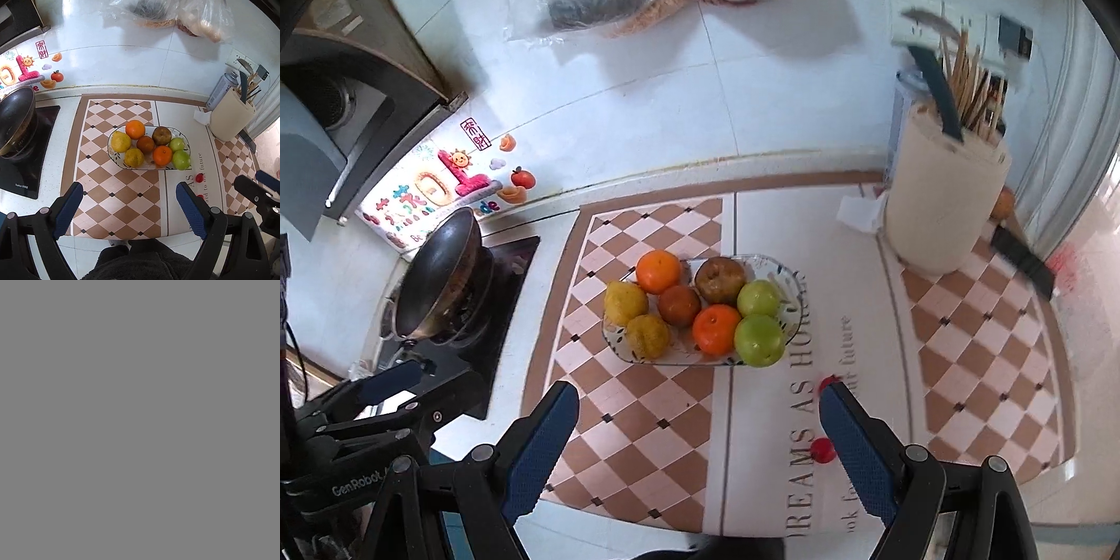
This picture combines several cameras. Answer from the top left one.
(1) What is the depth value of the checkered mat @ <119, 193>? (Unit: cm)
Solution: Roughly 36.6 centimeters.
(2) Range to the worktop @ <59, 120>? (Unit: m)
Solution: Roughly 0.464 meters.
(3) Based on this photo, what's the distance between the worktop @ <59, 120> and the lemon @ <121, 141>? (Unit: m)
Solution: Roughly 0.301 meters.
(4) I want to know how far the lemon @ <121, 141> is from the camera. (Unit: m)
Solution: Roughly 0.377 meters.
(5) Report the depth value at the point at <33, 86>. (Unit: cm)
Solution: Roughly 44.2 centimeters.
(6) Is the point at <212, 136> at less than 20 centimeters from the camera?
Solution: No.
